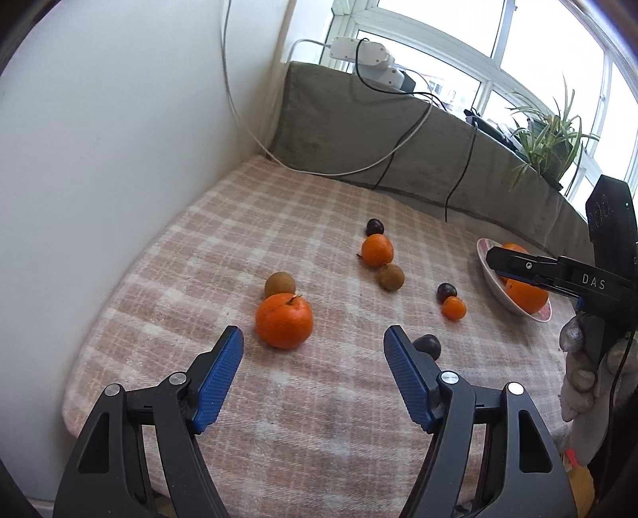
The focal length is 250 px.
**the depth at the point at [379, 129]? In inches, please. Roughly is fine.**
~15in.

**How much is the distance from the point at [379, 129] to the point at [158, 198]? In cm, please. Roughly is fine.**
~36cm.

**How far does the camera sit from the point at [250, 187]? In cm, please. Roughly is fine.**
~33cm.

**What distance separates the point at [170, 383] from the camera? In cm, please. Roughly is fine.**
~7cm.

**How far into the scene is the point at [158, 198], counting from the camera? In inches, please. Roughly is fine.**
~8in.

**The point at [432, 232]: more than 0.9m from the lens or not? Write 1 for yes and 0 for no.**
0

